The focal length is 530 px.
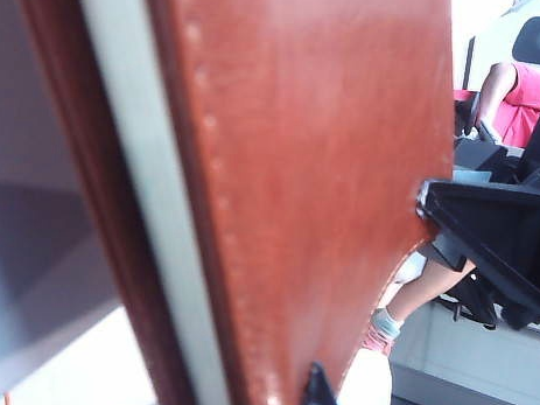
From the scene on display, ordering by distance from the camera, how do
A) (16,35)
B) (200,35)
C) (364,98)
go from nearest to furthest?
(200,35)
(16,35)
(364,98)

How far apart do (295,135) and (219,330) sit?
0.036 m

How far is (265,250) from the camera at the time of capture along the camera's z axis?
0.085 metres

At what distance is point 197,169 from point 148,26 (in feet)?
0.062

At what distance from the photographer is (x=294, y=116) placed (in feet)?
0.305

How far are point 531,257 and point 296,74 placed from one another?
142 mm

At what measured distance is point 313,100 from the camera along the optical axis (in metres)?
0.097

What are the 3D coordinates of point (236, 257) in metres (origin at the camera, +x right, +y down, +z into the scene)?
(-0.005, 0.008, 0.078)

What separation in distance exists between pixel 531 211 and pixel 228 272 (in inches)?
5.68

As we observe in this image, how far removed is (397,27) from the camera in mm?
133

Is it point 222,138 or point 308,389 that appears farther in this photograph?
point 308,389

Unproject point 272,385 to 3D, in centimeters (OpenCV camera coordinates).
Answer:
(0.0, 3.0, 8.9)

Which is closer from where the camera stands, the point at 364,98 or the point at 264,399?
the point at 264,399

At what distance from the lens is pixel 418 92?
15.5 centimetres

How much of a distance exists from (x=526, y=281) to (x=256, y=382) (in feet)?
0.433

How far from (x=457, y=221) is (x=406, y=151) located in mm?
36

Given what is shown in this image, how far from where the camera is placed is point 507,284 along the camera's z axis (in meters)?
0.180

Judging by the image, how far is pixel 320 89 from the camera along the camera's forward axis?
9.8cm

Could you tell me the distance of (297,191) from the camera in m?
0.097

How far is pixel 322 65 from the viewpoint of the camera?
0.322ft

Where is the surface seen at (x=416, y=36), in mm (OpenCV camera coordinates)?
(42, -48, 149)

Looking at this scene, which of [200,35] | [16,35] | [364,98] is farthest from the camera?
[364,98]
